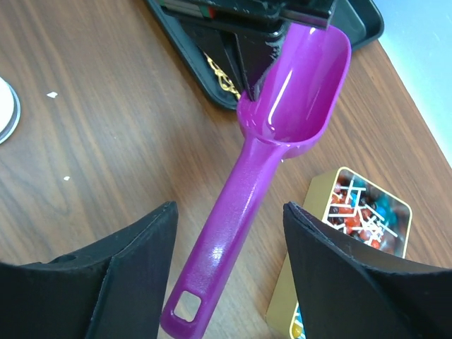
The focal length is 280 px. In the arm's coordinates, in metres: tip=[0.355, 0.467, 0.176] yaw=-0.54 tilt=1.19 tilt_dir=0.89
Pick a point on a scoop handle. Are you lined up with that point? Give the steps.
Scoop handle: at (233, 232)
Where the gripper would land if lowered vertically: (229, 207)
Offset right in the image ≈ 0.001 m
Offset up in the image ≈ -0.013 m
Image right, in the arm's axes = (cos(yaw), sin(yaw)) = (cos(-0.54), sin(-0.54)) = (0.858, -0.514)
Image up, in the arm's axes = (-sin(yaw), cos(yaw)) = (0.514, 0.858)
Move = offset right * image right + offset up * image up = 0.001 * (0.858, -0.514) + (-0.013) * (0.514, 0.858) = (-0.006, -0.012) m
Goal = tip + move = (0.355, 0.467) + (-0.006, -0.012) = (0.349, 0.455) m
Distance to move = sqrt((-0.006)^2 + (-0.012)^2) = 0.013 m
Lined up (within 0.02 m)? 0.013 < 0.02, so yes
